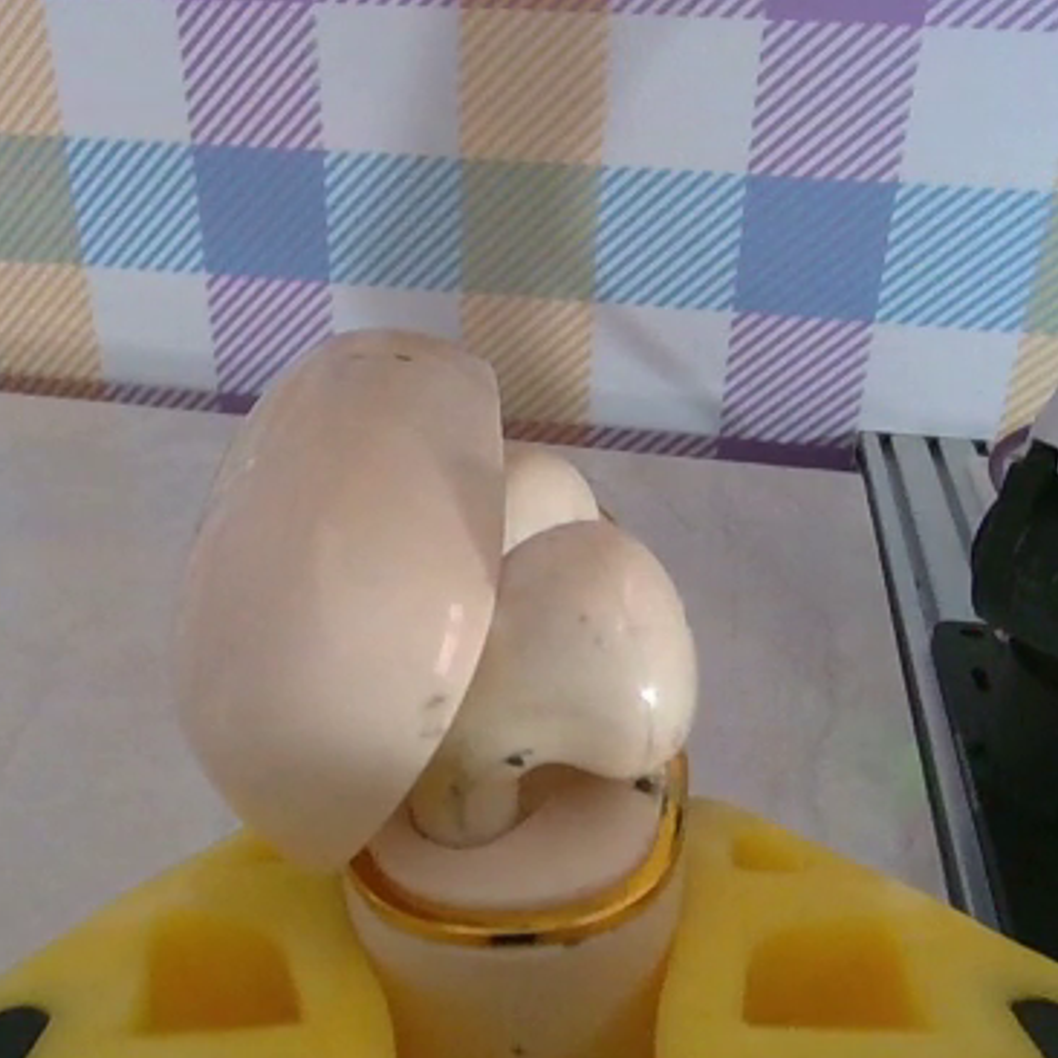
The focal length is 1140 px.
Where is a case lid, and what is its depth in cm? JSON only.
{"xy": [342, 576], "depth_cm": 7.4}
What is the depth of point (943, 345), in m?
0.707
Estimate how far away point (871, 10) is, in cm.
62.9
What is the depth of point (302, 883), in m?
0.085
